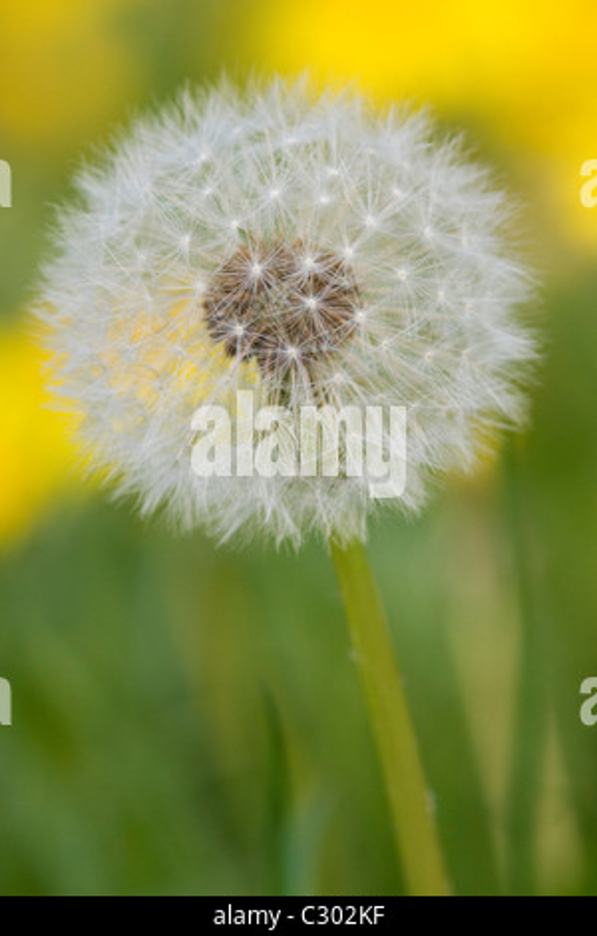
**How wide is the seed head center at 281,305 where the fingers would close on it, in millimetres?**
My estimate is 14 millimetres.

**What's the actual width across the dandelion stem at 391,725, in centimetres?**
0.3 centimetres

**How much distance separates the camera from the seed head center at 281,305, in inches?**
Maybe 7.2 inches.

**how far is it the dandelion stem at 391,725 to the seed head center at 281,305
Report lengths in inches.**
1.5 inches

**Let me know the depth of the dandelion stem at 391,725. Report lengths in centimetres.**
18.1 centimetres, roughly.

